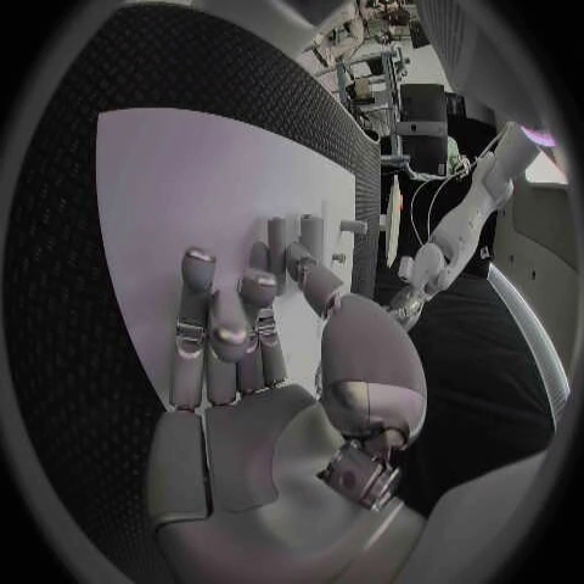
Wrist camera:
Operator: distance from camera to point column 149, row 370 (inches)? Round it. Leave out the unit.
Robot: 3
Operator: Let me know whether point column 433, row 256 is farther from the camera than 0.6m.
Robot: no
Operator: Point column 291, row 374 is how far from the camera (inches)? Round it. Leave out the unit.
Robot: 9
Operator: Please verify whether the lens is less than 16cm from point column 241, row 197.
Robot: yes
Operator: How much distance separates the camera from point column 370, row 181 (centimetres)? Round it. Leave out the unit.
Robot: 41
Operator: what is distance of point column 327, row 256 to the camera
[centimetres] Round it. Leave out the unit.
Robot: 23
